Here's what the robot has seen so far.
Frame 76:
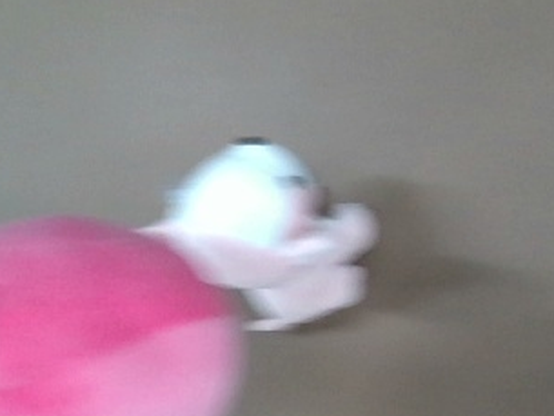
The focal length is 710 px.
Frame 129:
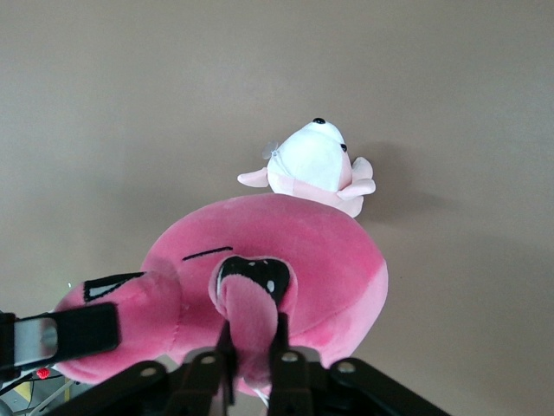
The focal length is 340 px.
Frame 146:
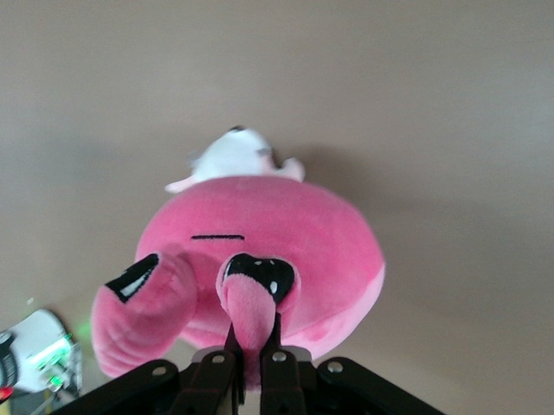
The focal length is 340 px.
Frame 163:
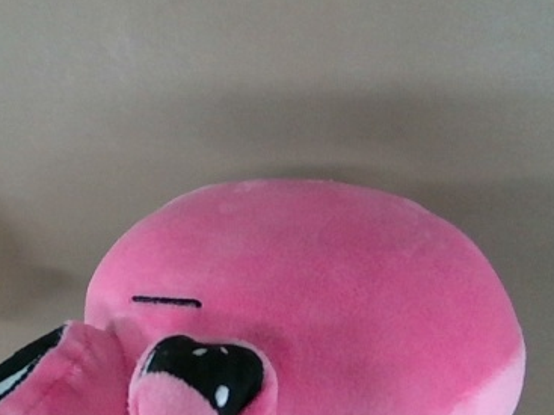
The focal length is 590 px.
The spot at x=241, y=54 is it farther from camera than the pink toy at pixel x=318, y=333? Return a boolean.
True
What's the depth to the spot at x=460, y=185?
14.1 inches.
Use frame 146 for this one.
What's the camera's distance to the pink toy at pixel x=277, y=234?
7.6 inches.
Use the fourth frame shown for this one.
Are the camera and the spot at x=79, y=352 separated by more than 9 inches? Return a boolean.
False
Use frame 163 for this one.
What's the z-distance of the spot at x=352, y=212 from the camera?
9.8 inches.
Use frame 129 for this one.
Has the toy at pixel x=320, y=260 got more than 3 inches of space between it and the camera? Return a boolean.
True
